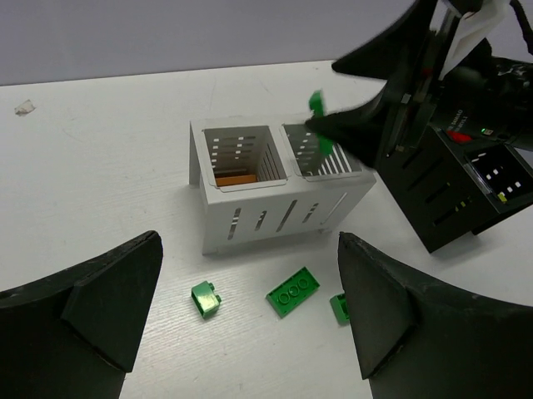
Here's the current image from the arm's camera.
When the gripper slides sideways to push the small green brick located at (337, 302), which side of the gripper leads, right or left, from the camera's view?
right

From the wrist camera's view, which side of the small green brick located at (337, 302) faces away from the gripper: left or right?
right

